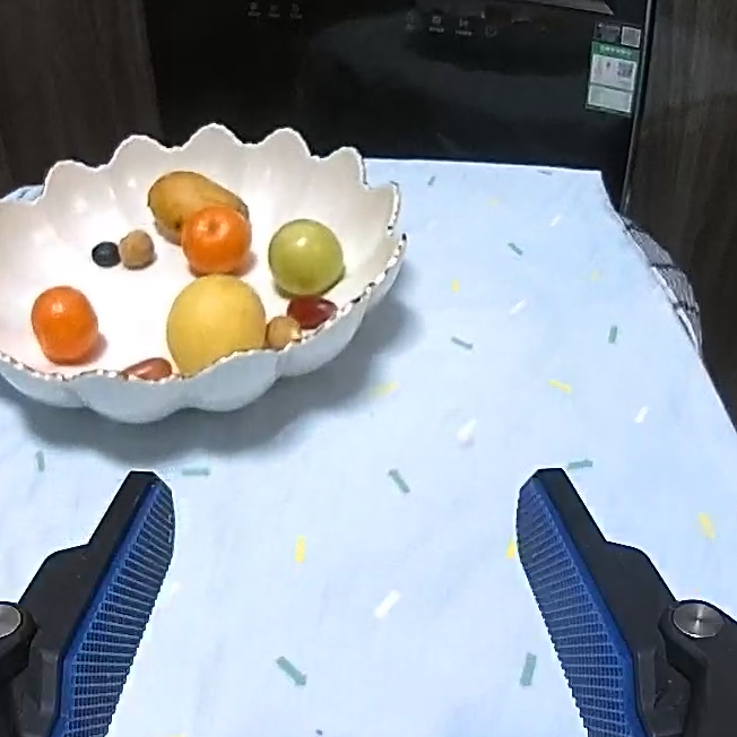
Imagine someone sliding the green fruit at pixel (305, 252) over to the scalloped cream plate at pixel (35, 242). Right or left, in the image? left
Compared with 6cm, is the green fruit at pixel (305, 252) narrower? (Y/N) Y
